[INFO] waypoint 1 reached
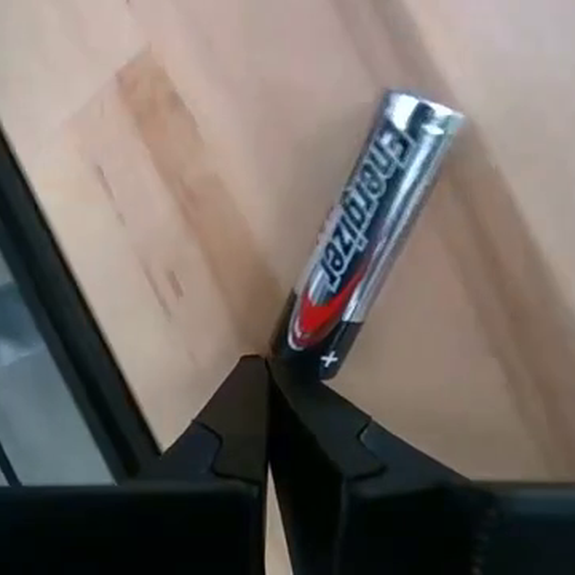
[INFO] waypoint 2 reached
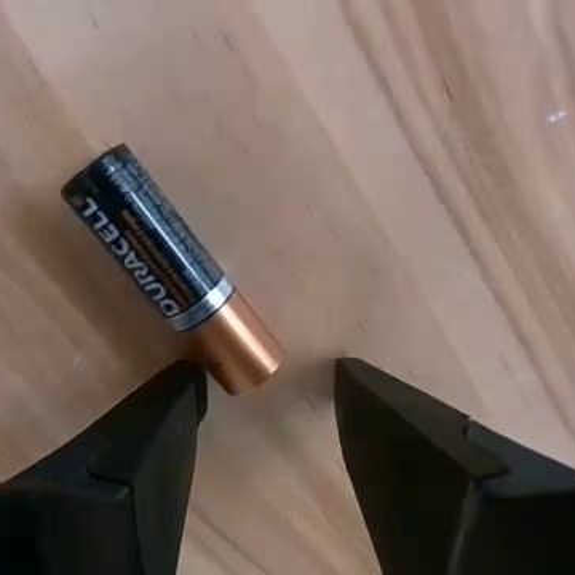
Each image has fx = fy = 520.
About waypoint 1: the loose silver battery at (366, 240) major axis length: 4.7 cm
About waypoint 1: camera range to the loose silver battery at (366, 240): 8.6 cm
